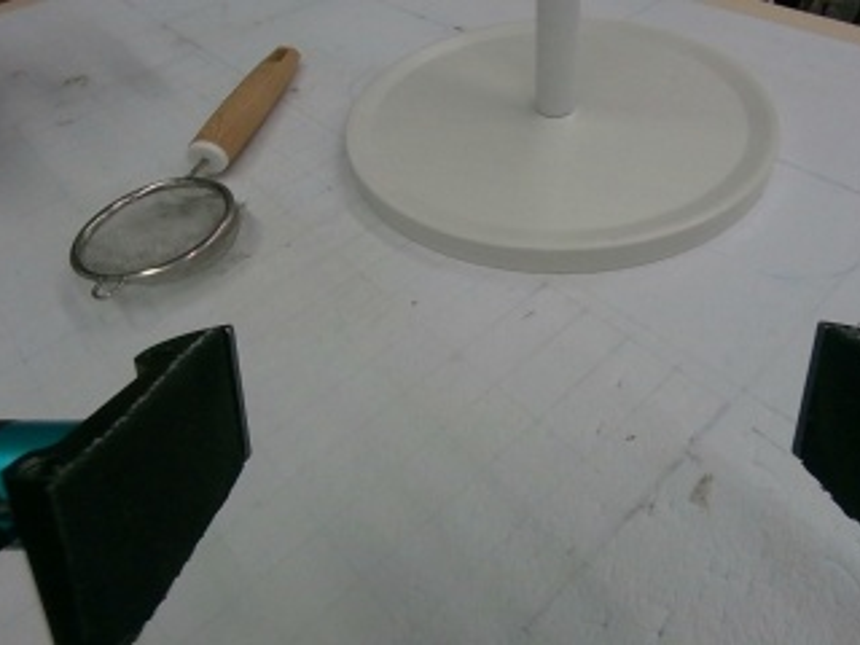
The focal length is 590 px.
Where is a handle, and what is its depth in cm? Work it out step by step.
Pixel: (221, 141)
Edges: (228, 94), (262, 121)
Apparent span = √((262 - 228)² + (121 - 94)²) = 43 px
Physical span ≈ 2.3 cm
Distance from the camera = focal length × physical span / apparent span = 590 × 2.3 / 43 = 31.6 cm
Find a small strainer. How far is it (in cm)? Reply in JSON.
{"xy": [165, 229], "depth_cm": 27.0}
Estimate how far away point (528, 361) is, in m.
0.204
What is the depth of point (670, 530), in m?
0.162
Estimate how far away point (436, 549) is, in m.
0.164
